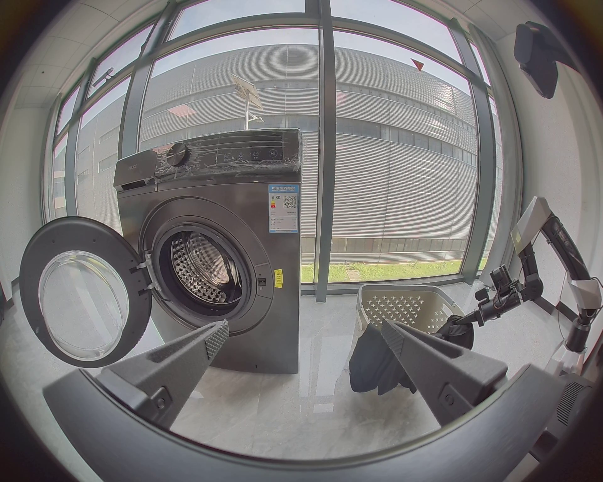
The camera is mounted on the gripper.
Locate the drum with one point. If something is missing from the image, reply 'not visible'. (201, 270)
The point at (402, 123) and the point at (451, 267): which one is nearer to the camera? The point at (402, 123).
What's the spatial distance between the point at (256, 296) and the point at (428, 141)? 1.442 m.
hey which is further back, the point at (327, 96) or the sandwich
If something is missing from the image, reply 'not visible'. not visible
